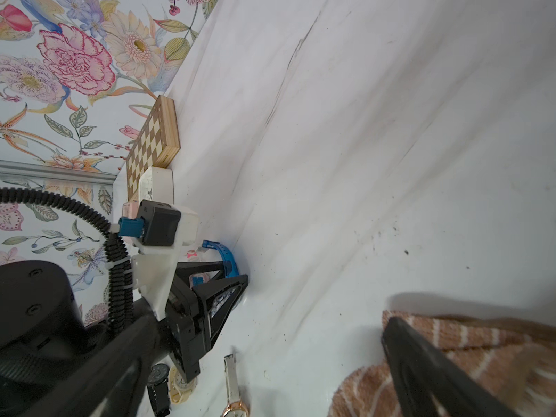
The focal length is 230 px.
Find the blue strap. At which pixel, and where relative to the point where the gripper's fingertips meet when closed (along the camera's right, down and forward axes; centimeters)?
[227,254], offset (-6.4, 0.9, 21.0)

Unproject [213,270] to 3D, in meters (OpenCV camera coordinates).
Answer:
(-0.076, 0.067, 0.273)

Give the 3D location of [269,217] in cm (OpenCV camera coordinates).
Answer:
(-1.1, 0.9, 27.3)

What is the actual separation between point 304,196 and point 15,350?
8.53 inches

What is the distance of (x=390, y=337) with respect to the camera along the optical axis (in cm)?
9.7

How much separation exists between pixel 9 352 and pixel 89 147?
31.15 inches

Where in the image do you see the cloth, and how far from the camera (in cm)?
[483,346], 13.9 cm

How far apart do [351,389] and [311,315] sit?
7.3cm

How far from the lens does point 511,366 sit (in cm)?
12.5

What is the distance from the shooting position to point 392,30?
0.190 metres

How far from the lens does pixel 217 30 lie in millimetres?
374

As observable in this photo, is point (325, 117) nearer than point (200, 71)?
Yes

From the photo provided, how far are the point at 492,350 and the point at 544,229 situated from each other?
0.067 meters

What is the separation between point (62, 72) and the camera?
480 mm

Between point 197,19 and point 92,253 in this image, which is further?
point 92,253

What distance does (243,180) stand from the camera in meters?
0.308

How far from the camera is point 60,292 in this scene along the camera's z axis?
0.435ft

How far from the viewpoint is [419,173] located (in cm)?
17.3

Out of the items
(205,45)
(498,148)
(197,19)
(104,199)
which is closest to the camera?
(498,148)
